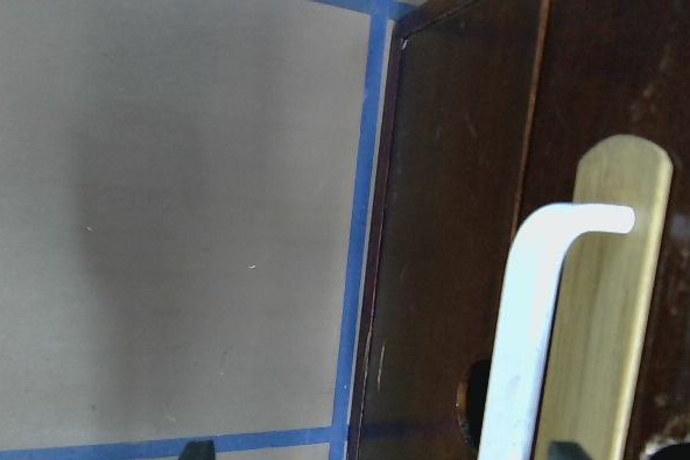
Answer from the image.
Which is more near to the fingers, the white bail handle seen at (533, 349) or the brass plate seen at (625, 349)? The white bail handle is the nearer one.
